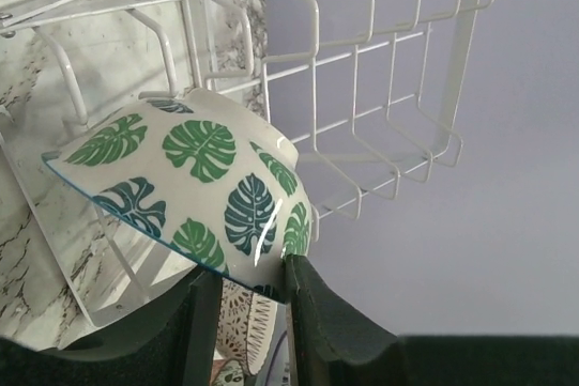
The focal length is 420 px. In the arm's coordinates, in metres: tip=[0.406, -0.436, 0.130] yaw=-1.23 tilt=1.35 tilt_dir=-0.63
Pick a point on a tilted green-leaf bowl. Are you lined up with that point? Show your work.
Tilted green-leaf bowl: at (194, 180)
Where the gripper would land if lowered straight down: (1, 237)
Error right in the picture ≈ -0.013 m, ignoring height (the point only appears right of the landing spot because of the viewpoint)
Error up in the picture ≈ 0.032 m
Picture right, in the arm's axes = (cos(yaw), sin(yaw)) = (cos(-1.23), sin(-1.23)) = (0.334, -0.942)
Picture up, in the arm's axes = (-sin(yaw), cos(yaw)) = (0.942, 0.334)
Move = error right * picture right + error up * picture up = -0.013 * (0.334, -0.942) + 0.032 * (0.942, 0.334) = (0.026, 0.023) m
Target = tip + move = (0.406, -0.436) + (0.026, 0.023) = (0.432, -0.413) m
Length of the move = sqrt(0.026^2 + 0.023^2) = 0.035 m
Lined up (within 0.02 m)? 0.035 >= 0.02, so no
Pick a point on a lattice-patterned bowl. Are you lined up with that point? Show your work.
Lattice-patterned bowl: at (245, 322)
Where the gripper would land if lowered straight down: (1, 237)
Error right in the picture ≈ 0.162 m
Error up in the picture ≈ -0.126 m
Picture right, in the arm's axes = (cos(yaw), sin(yaw)) = (cos(-1.23), sin(-1.23)) = (0.334, -0.942)
Picture up, in the arm's axes = (-sin(yaw), cos(yaw)) = (0.942, 0.334)
Move = error right * picture right + error up * picture up = 0.162 * (0.334, -0.942) + (-0.126) * (0.942, 0.334) = (-0.065, -0.195) m
Target = tip + move = (0.406, -0.436) + (-0.065, -0.195) = (0.341, -0.631) m
Length of the move = sqrt((-0.065)^2 + (-0.195)^2) = 0.206 m
Lined up (within 0.02 m)? 0.206 >= 0.02, so no
